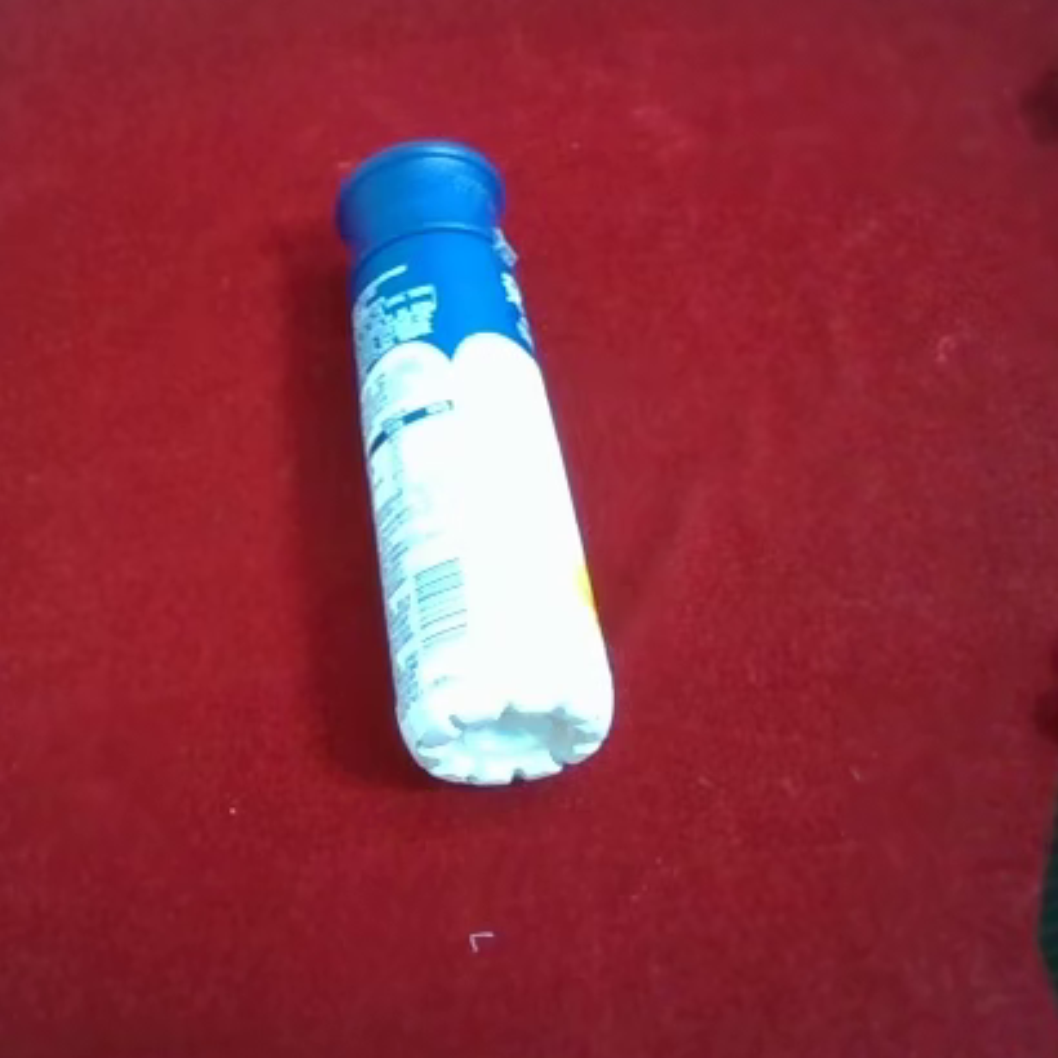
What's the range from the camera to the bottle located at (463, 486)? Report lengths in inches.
14.7 inches.
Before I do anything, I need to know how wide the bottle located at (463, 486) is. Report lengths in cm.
4.8 centimeters.
